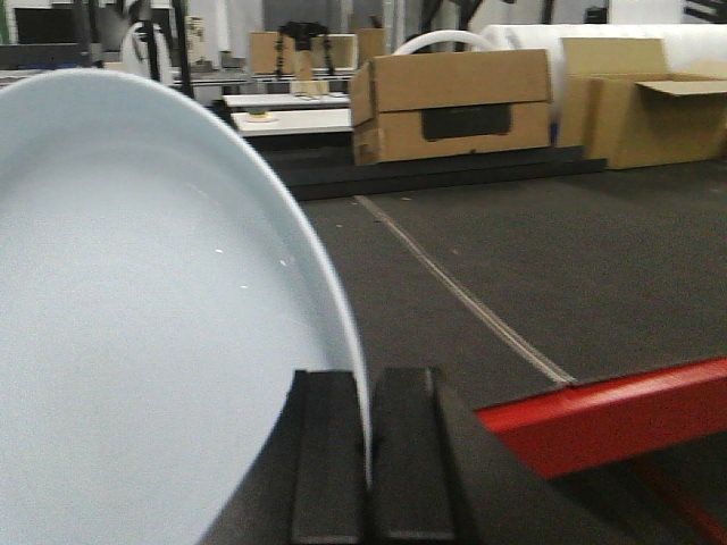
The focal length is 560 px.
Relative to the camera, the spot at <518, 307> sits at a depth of 0.84 m.
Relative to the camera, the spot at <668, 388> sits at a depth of 0.65 m.
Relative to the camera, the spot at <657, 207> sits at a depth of 1.29 m.
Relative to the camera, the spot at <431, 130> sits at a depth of 1.44 m.
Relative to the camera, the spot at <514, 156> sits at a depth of 1.50 m.
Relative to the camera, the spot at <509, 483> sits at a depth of 0.07 m.
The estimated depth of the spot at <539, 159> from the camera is 1.54 m.
